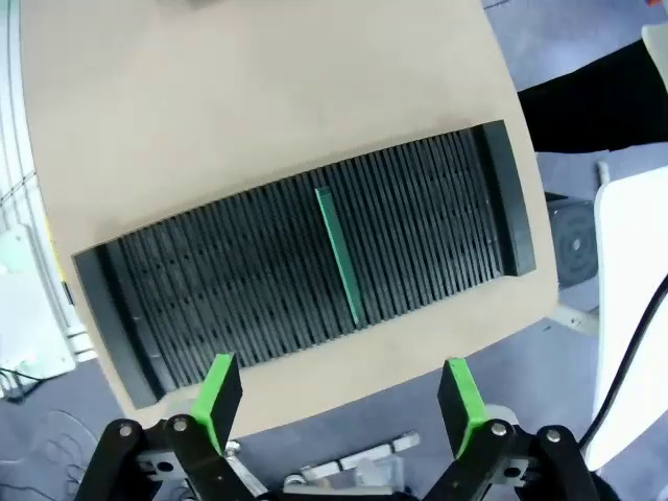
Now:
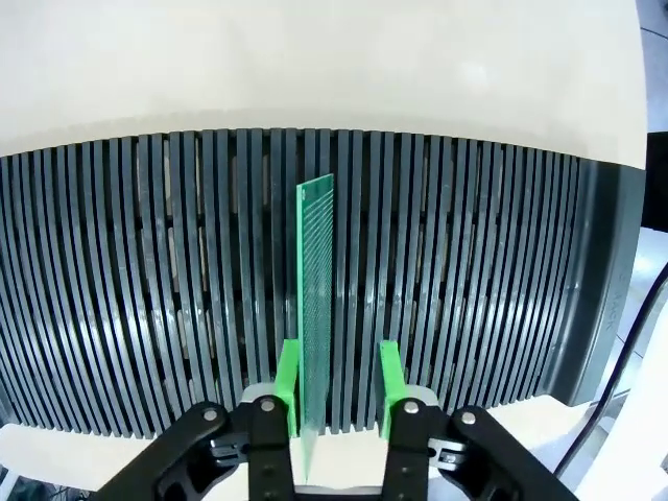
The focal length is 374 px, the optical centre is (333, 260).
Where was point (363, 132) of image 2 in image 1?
[336, 162]
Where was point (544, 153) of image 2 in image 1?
[434, 138]
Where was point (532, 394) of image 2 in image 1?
[491, 276]
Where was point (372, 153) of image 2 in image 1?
[343, 172]
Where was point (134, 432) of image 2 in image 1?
[259, 361]
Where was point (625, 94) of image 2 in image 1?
[489, 76]
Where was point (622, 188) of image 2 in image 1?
[488, 138]
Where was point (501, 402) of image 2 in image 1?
[470, 285]
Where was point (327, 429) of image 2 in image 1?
[369, 326]
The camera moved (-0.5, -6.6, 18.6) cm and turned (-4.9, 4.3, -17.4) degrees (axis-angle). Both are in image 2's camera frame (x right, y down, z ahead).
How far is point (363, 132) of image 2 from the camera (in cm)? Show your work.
Same point in image 1: (336, 162)
Lens distortion: small
With the camera's turn undone = (336, 162) rotated by (4.9, -4.3, 17.4) degrees = (343, 129)
Parallax in x = 343 - 363 = -20 px
Pixels from centre = 343 - 333 = 10 px
Depth = (focal length · move right - pixels from centre · move ahead) / parallax = (374 · (-0.5) - 10 · 18.6) / (-20) = (-187 - 186) / (-20) = -373 / (-20) = 18.6 cm
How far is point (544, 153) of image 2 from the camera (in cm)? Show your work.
Same point in image 1: (434, 138)
Lens distortion: too large to triangulate
Depth by eye ≈ 19.3 cm
